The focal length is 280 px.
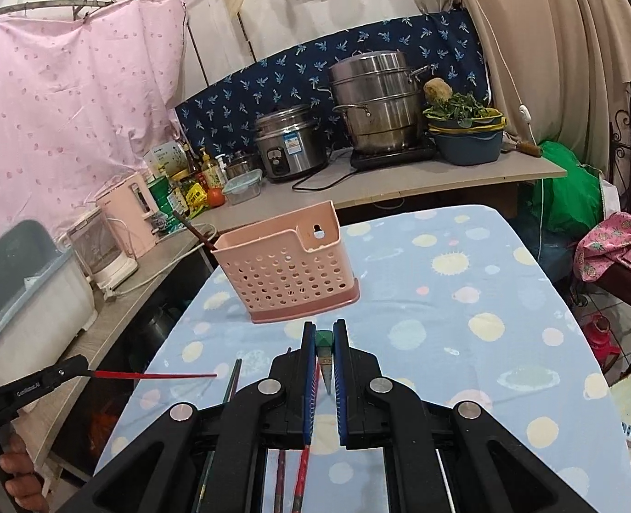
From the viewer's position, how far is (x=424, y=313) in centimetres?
35.4

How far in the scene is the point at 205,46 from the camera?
1.071 metres

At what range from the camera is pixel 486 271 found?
1.230ft

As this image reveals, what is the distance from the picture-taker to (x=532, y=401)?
7.61 inches

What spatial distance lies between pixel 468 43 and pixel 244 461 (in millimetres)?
1280

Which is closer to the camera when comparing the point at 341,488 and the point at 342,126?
the point at 341,488

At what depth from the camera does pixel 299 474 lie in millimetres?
222

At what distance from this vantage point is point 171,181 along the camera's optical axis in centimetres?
108.7

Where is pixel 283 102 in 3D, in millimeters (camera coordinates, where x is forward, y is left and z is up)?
(1113, 144, 675)

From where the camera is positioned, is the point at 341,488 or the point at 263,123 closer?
the point at 341,488

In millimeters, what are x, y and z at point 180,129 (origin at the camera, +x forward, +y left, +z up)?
(1252, 702, 658)

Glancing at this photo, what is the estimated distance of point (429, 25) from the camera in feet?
2.599

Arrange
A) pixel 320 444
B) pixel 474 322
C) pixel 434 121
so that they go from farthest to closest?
pixel 434 121
pixel 474 322
pixel 320 444

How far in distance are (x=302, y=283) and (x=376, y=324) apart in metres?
0.120

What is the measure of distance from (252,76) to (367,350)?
1210mm

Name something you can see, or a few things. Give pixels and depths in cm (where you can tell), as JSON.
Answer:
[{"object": "red chopstick", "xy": [148, 376]}, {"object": "green chopstick", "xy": [324, 341], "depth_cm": 11.2}]

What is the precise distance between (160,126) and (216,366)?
1214 mm

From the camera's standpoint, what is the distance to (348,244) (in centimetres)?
57.6
